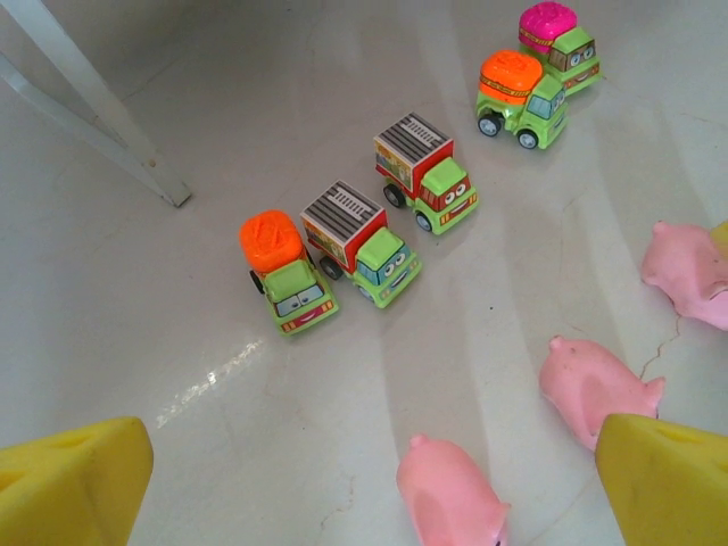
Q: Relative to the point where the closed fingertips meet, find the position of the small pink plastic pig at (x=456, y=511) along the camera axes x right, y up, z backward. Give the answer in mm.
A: [28, -42, -49]
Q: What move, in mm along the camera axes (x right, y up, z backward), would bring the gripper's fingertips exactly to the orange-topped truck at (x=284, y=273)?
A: [-35, 34, -97]
